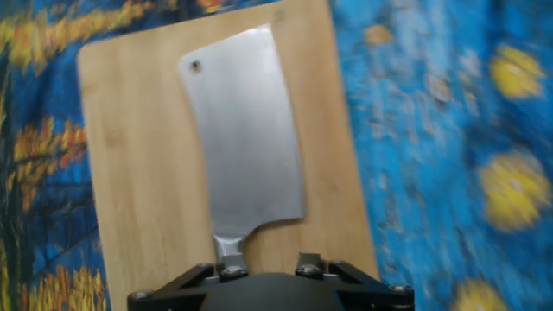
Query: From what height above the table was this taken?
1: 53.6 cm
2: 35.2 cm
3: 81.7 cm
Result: 2
